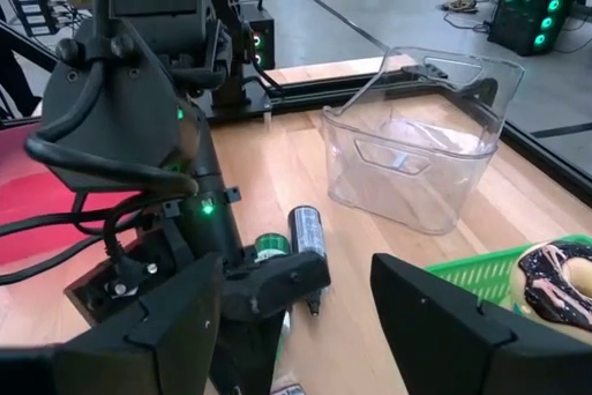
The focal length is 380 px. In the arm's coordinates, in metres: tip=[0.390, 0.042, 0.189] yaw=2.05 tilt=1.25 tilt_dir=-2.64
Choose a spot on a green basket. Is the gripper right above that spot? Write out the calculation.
Green basket: pixel (479, 273)
Spot straight below the gripper: below the picture
Error right in the picture ≈ 0.153 m
Error up in the picture ≈ 0.128 m
Picture right, in the arm's axes = (cos(yaw), sin(yaw)) = (cos(2.05), sin(2.05)) = (-0.461, 0.887)
Picture up, in the arm's axes = (-sin(yaw), cos(yaw)) = (-0.887, -0.461)
Move = error right × picture right + error up × picture up = 0.153 × (-0.461, 0.887) + 0.128 × (-0.887, -0.461) = (-0.184, 0.077) m
Target = tip + move = (0.390, 0.042) + (-0.184, 0.077) = (0.206, 0.119) m
Length of the move = √((-0.184)² + 0.077²) = 0.199 m
Lined up (within 0.02 m)? 0.199 ≥ 0.02, so no
